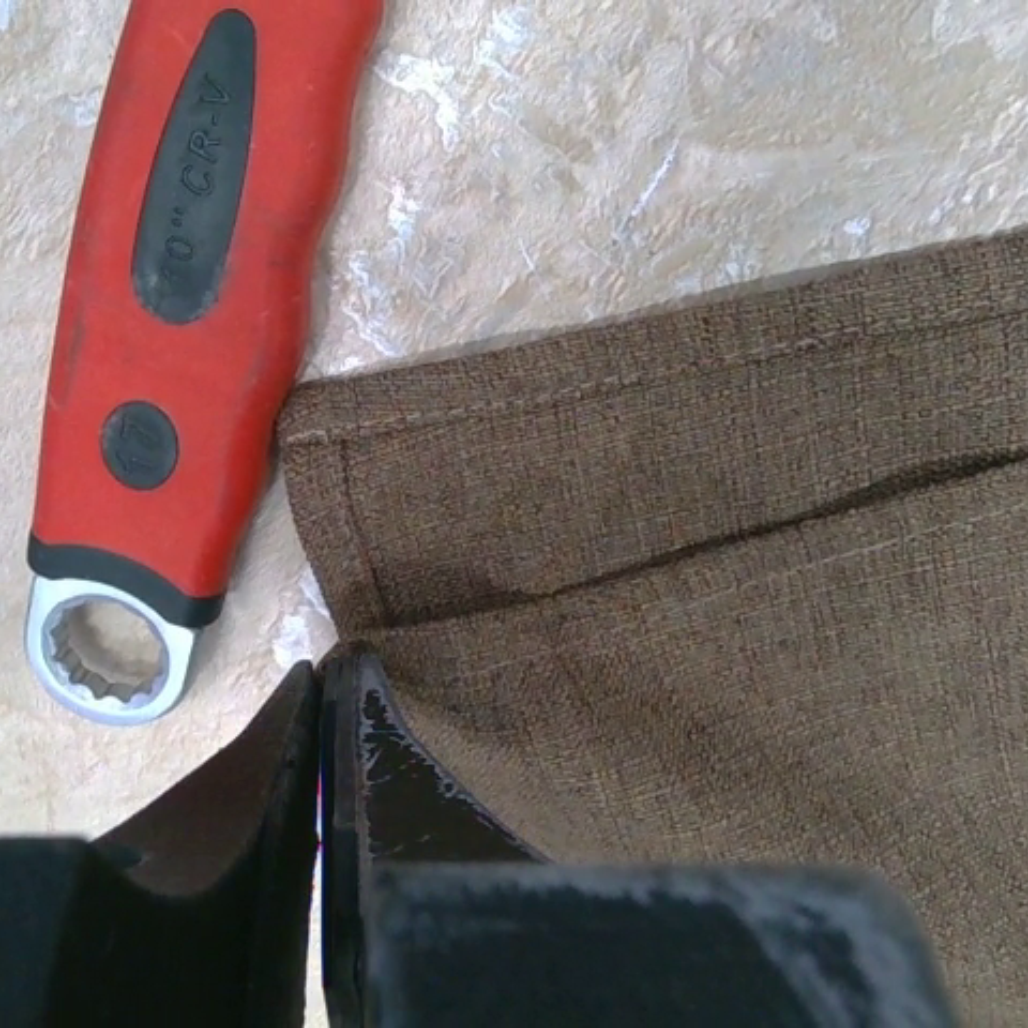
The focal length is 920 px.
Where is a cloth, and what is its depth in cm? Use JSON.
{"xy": [797, 566], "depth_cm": 14.6}
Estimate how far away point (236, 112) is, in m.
0.12
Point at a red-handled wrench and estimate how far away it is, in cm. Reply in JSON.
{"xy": [210, 183], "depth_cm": 12.2}
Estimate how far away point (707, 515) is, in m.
0.15
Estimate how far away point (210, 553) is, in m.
0.15
